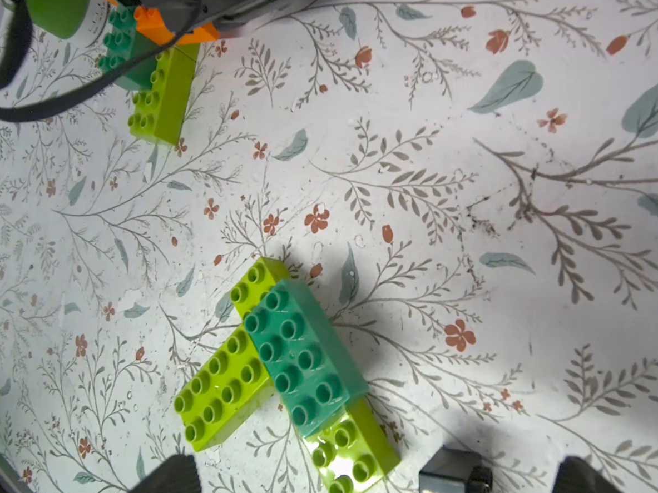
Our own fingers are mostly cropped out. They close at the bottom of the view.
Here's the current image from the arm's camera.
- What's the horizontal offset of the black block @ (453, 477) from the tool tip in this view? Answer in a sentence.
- My estimate is 2.9 cm to the right.
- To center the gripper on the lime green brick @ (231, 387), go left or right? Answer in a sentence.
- That's left.
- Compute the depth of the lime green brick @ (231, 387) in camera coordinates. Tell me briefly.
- Around 18.6 cm.
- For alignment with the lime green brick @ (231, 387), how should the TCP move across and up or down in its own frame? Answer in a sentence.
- It's 7.4 cm to the left and 4.5 cm down.
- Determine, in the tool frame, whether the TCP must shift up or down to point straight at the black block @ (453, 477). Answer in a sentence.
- To aim directly at the black block @ (453, 477), the end effector must shift, in its own frame, down.
